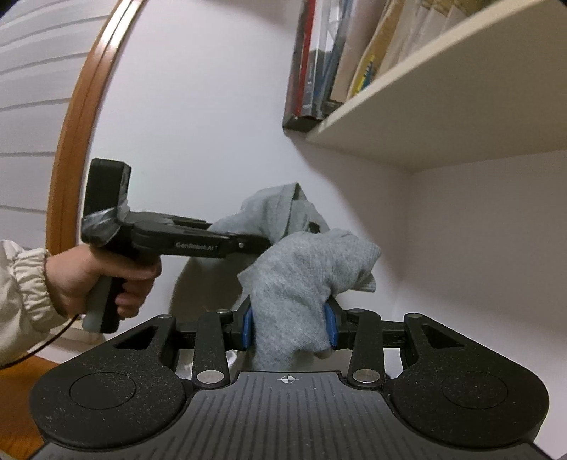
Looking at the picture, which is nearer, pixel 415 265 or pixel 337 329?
pixel 337 329

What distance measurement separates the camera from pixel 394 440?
0.038 m

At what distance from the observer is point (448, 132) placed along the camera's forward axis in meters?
0.258

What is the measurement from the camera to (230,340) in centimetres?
9.1

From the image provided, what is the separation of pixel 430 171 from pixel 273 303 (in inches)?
17.40

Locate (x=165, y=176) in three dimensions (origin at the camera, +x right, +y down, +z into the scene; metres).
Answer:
(-0.187, -0.105, 0.359)

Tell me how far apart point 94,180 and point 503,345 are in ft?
1.618

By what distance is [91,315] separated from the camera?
0.630 feet

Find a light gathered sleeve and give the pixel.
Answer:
(21, 283)

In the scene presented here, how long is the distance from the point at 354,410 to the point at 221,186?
379 mm

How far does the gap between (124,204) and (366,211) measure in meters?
0.386

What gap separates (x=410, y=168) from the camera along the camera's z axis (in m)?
0.452

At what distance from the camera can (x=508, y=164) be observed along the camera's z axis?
0.264m

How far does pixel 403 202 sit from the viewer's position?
1.561ft

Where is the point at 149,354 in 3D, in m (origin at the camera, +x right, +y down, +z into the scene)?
(-0.040, 0.031, 0.063)

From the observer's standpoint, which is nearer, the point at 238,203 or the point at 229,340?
the point at 229,340

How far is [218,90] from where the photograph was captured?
1.209 feet

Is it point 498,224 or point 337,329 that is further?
point 498,224
